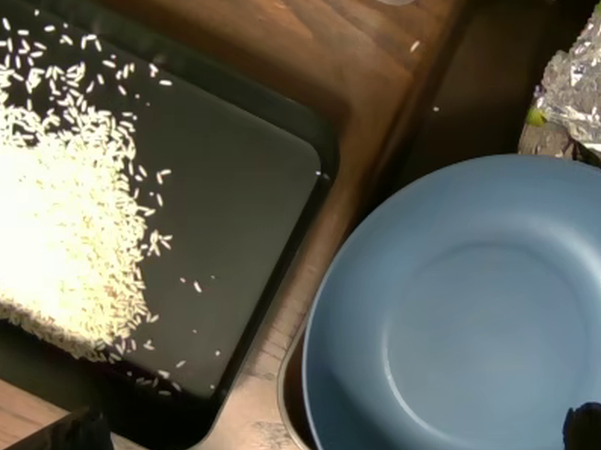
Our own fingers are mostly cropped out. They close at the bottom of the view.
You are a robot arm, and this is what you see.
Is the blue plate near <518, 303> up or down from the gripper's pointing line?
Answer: down
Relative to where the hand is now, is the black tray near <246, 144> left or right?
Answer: left
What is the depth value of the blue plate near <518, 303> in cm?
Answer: 28
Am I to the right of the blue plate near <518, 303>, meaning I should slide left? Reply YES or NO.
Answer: NO
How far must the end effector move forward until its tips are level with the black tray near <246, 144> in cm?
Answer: 20
